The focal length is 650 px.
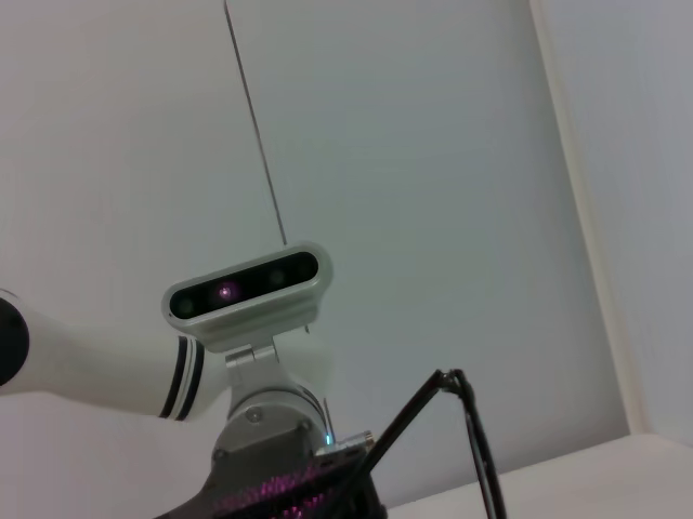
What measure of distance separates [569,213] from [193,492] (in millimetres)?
583

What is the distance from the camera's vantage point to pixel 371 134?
0.802m

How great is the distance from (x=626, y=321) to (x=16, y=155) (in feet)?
2.509

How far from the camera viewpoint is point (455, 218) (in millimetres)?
829

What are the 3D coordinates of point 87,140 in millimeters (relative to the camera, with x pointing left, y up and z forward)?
(297, 135, 736)

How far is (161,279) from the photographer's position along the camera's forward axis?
760 mm

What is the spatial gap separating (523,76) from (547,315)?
1.018 ft

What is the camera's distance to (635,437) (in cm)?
87.6

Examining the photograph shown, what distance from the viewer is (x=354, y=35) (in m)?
0.790

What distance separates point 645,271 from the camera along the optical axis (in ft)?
2.625

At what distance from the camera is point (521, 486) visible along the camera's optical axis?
800mm

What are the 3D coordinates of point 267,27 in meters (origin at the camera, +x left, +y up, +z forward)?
(0.100, 0.273, 0.768)

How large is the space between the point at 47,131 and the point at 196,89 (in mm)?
168

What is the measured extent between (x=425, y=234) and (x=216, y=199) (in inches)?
10.19

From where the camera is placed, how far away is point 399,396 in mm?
820

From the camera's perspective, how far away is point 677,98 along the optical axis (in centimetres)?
67.0

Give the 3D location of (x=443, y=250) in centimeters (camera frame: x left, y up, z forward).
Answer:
(-11.3, 1.4, 82.6)

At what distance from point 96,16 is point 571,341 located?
0.697 m
